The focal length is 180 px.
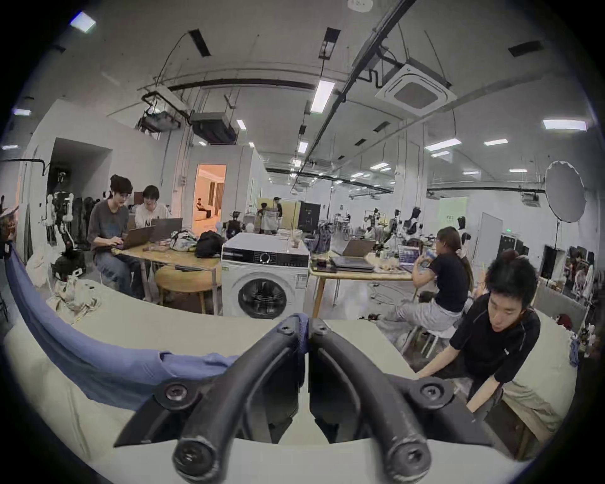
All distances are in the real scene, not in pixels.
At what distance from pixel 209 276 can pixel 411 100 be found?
148.58 inches

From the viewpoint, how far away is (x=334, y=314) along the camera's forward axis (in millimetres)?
1983

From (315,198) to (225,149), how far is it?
4.245 m

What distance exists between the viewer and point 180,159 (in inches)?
177.14

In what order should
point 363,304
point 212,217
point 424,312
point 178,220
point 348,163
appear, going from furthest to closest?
1. point 348,163
2. point 212,217
3. point 363,304
4. point 178,220
5. point 424,312

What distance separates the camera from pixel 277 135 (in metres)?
7.232

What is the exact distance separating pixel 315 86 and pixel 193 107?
3948 mm

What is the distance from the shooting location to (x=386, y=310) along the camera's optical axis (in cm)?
210.4

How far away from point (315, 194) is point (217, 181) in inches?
163.03

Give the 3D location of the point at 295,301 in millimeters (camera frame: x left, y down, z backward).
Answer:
(52, 417, -1221)

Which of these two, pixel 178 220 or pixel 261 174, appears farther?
pixel 261 174

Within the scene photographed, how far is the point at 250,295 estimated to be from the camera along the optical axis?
1.190 meters

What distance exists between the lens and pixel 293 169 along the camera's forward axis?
777.1 cm

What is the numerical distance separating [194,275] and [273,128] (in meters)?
7.507

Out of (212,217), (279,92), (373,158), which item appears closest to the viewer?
(279,92)

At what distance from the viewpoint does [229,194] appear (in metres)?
5.496

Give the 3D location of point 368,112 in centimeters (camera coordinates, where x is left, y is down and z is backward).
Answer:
(-239.1, -470.0, -509.3)

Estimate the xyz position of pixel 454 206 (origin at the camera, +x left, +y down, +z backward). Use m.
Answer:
(-3.819, -0.899, -3.393)

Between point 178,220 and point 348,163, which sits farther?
point 348,163

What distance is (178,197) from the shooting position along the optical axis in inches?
190.44

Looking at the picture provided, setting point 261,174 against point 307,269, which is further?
point 261,174

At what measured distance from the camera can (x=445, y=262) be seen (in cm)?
99.6

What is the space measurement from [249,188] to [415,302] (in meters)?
5.783
